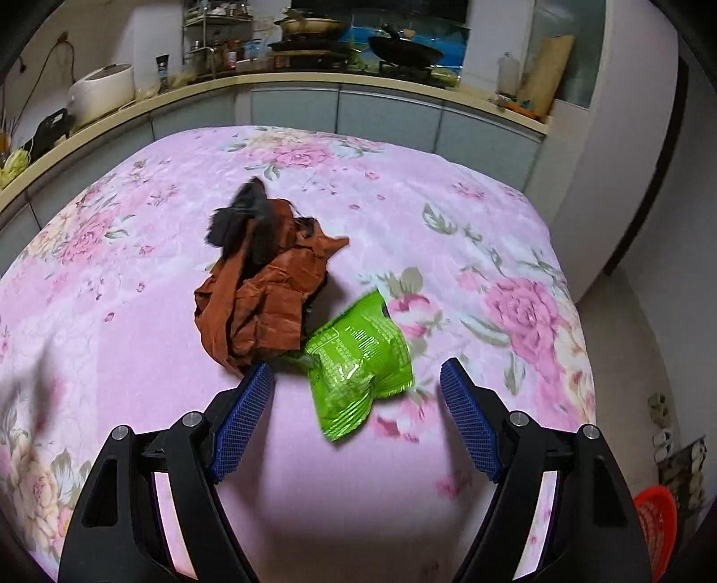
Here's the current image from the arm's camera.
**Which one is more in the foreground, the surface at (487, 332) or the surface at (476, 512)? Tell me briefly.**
The surface at (476, 512) is closest.

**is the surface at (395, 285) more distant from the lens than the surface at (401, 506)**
yes

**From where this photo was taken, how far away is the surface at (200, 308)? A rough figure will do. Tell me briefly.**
110 mm, roughly.

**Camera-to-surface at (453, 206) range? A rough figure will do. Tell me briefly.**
Roughly 252 mm from the viewpoint.

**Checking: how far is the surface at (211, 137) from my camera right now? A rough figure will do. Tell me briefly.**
It's about 337 mm away.

